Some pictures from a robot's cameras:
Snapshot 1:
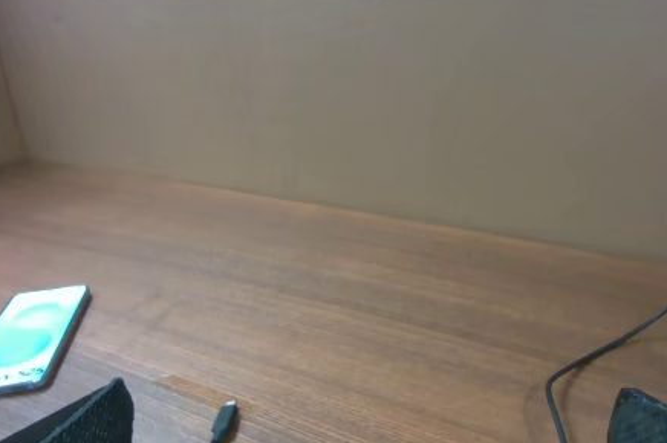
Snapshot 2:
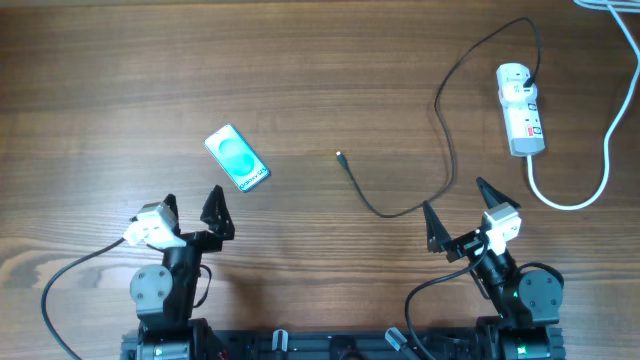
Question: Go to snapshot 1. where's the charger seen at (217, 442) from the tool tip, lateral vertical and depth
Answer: Left: 10.1 cm, down: 18.8 cm and forward: 16.2 cm

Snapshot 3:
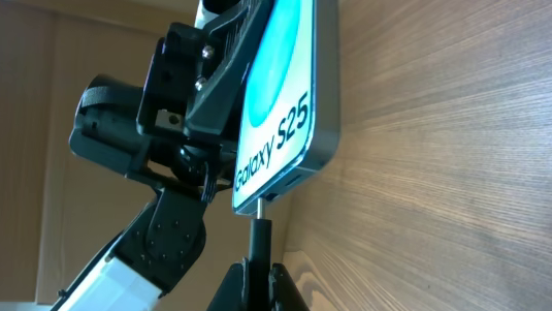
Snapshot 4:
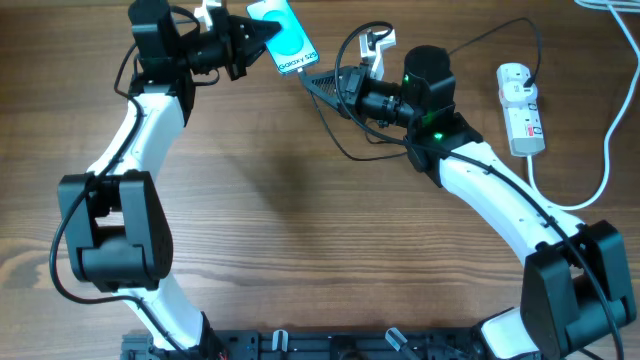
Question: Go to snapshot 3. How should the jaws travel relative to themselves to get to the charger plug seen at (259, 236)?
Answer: Right: 0.0 cm, up: 1.3 cm and forward: 0.3 cm

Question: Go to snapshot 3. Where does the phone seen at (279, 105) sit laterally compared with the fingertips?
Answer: Right: 0.6 cm

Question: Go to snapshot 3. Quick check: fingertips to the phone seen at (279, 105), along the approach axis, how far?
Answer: 2.6 cm

